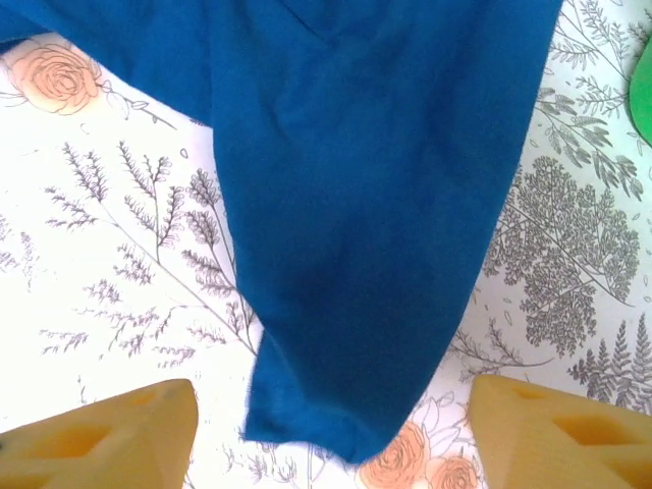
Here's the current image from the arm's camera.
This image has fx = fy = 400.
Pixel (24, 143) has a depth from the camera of 6 in.
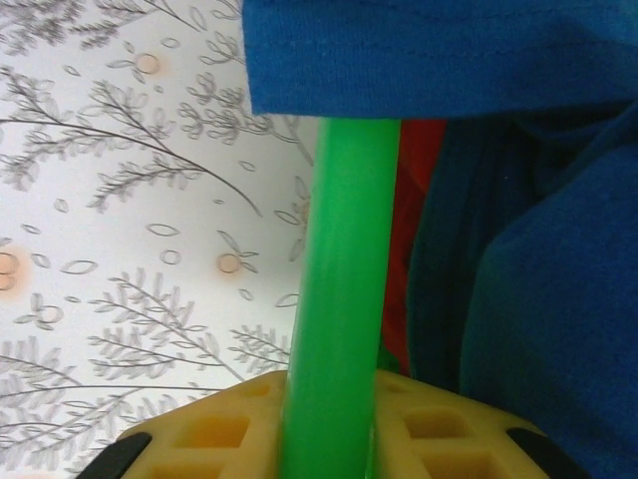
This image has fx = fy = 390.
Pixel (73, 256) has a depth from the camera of 6 in.
